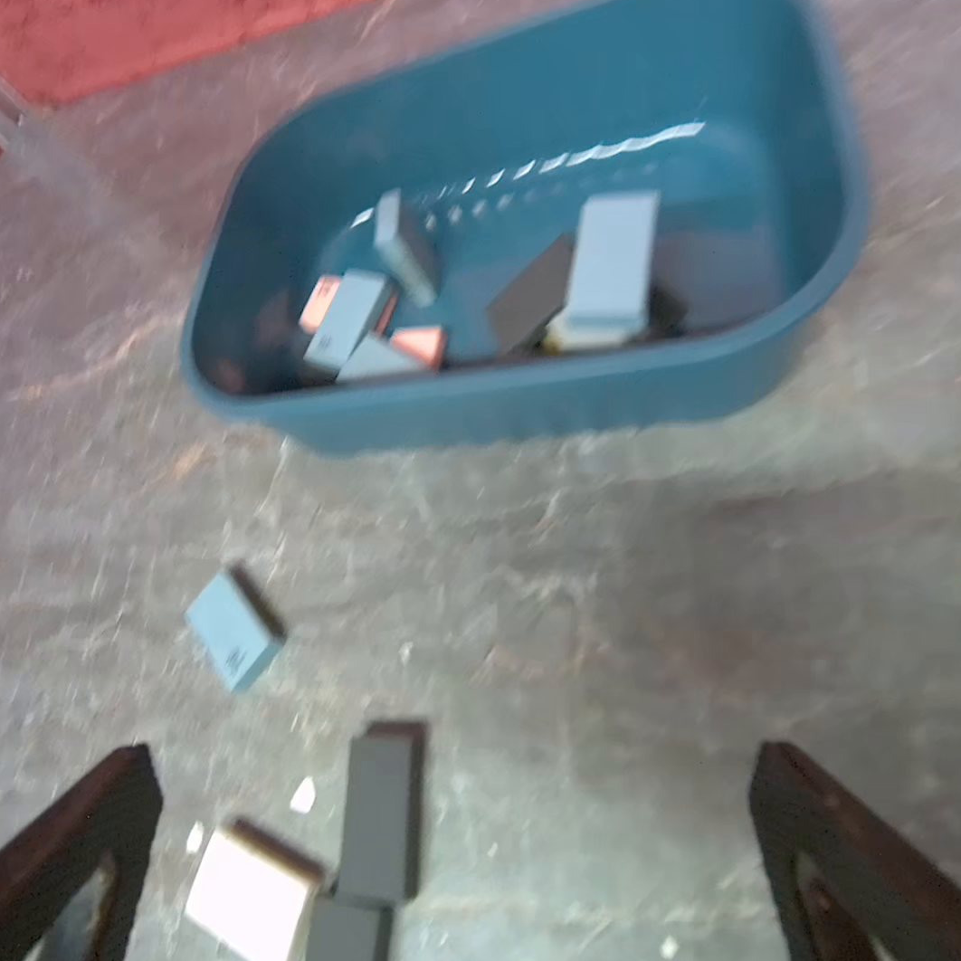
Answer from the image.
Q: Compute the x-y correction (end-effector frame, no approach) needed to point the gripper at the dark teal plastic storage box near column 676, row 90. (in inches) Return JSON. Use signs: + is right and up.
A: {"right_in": 3.7, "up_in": 3.8}
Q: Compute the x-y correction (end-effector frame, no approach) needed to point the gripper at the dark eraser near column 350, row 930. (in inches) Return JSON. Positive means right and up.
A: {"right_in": -1.3, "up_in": -4.9}
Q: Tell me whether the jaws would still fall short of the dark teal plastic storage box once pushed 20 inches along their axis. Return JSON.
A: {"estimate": false}
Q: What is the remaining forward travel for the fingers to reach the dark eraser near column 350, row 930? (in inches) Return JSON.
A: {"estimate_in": 1.7}
